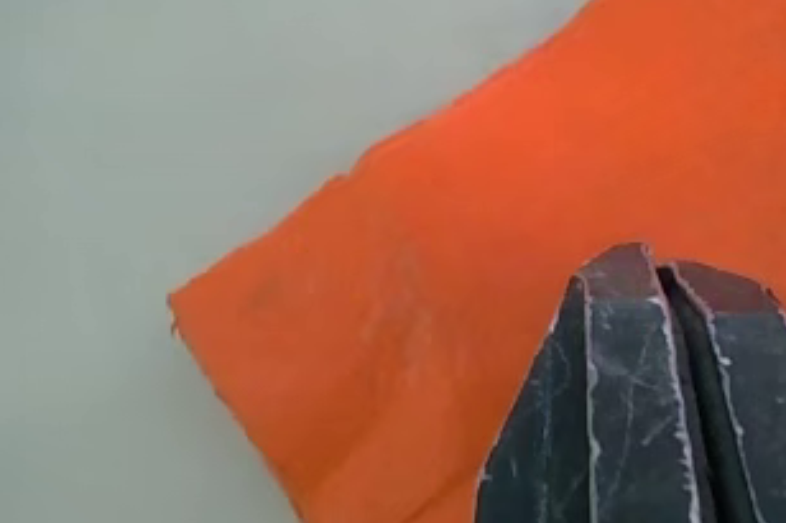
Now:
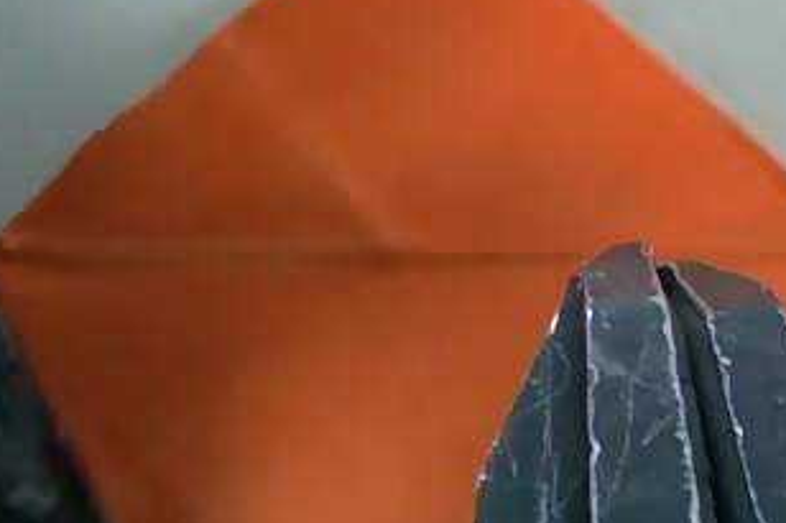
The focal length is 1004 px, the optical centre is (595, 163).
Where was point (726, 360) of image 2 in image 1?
on the gripper
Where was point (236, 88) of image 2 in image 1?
out of view
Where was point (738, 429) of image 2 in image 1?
on the gripper
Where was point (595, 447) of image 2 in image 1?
on the gripper
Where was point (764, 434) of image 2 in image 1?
on the gripper
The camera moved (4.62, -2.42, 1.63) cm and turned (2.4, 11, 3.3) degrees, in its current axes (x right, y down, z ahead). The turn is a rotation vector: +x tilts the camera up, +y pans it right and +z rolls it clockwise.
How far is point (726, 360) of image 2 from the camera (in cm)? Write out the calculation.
Match in image 1: it moves with the camera, so can't triangulate
Depth ≈ 7.2 cm
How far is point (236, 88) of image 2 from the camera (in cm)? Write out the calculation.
Match in image 1: out of view, so can't triangulate
Depth ≈ 12.8 cm
